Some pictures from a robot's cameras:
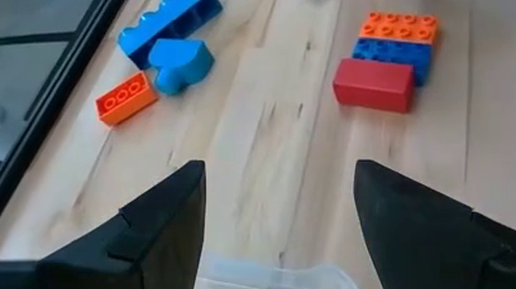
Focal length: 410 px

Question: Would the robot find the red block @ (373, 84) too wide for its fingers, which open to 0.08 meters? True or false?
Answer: false

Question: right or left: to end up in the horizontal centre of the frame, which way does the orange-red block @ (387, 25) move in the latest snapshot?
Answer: left

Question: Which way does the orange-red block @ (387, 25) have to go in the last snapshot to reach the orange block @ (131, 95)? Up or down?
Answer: down

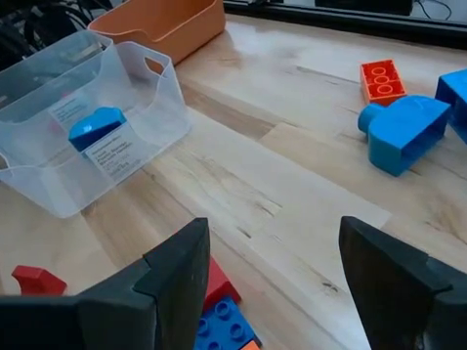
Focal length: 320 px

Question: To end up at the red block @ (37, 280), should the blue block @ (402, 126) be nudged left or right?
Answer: left

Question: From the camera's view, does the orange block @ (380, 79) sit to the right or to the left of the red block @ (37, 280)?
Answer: right

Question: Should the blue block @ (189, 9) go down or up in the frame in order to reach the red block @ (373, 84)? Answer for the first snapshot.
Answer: down

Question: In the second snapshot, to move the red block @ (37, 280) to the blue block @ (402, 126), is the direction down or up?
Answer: up

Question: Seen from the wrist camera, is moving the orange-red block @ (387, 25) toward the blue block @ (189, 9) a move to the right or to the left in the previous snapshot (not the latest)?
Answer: left

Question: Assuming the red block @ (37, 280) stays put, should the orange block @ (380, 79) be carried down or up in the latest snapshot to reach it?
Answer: down

